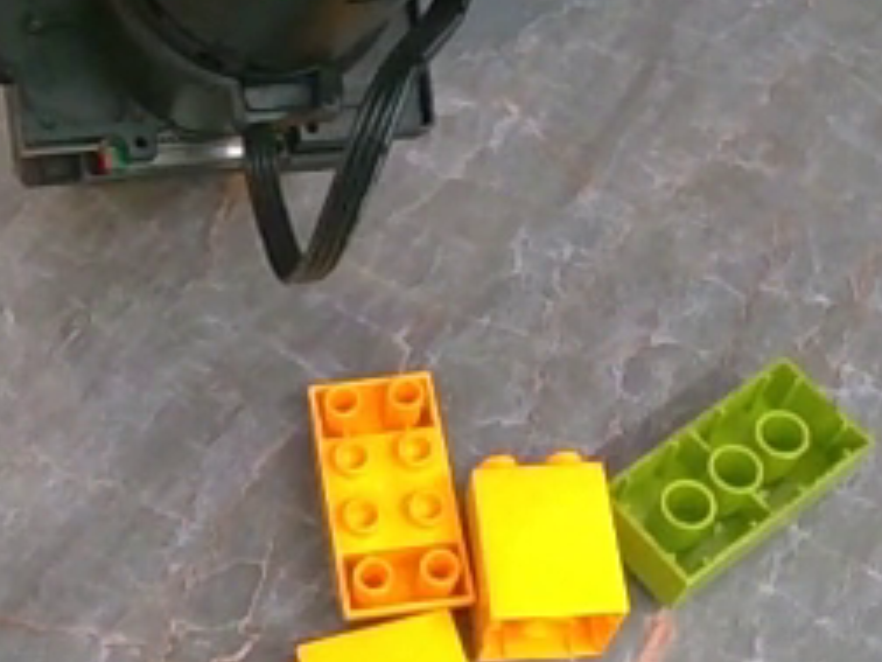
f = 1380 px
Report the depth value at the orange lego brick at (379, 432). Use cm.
35.5 cm
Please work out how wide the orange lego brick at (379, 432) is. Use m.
0.031 m
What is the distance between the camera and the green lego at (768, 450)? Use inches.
13.4 in
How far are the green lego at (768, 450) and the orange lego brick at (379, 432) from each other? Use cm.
9.6 cm
